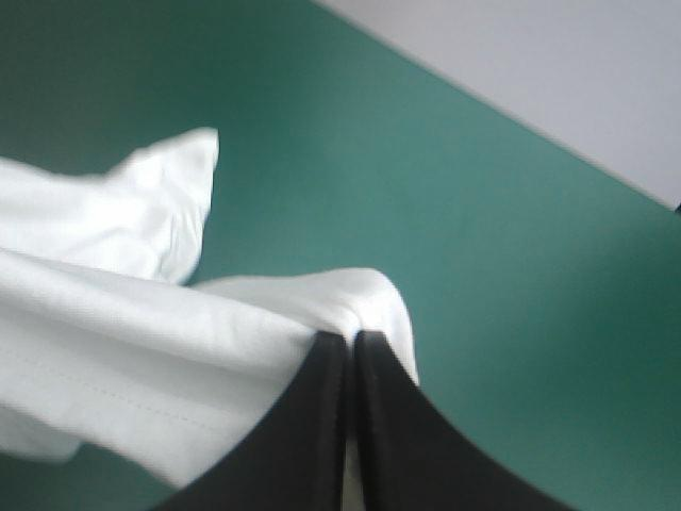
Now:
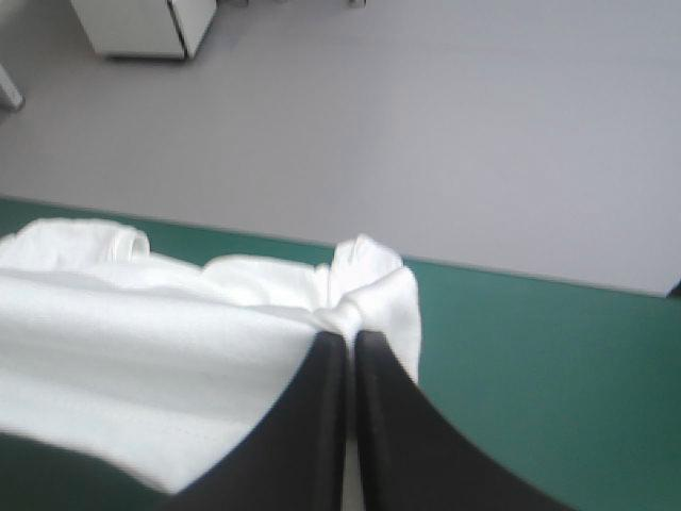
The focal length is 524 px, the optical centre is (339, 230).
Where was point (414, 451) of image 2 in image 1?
on the gripper
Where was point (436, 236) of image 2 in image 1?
[508, 101]
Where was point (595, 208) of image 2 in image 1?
[632, 125]
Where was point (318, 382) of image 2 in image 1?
on the gripper
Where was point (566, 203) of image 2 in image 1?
[612, 114]
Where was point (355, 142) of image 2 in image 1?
[456, 0]
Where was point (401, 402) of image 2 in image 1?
on the gripper
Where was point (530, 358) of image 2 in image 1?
[561, 207]
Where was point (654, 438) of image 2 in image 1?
[630, 285]
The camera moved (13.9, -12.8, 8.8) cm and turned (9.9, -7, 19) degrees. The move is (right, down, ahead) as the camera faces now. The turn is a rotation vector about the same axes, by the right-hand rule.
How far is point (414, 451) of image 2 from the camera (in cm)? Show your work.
Match in image 1: it moves with the camera, so can't triangulate
Depth ≈ 7.2 cm
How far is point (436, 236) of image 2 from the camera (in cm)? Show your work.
Match in image 1: (508, 101)
Lens distortion: small
Without the rotation = (508, 101) rotated by (-9.9, 7, -19) degrees = (535, 131)
Shift in y = 131 − 236 = -105 px
Pixels from centre = 131 − 230 = -99 px
Depth = (focal length × move down − pixels from centre × move ahead) / shift = (524 × (-12.8) − (-99) × 8.8) / (-105) = (-6707.2 − (-871.2)) / (-105) = -5836 / (-105) = 55.6 cm
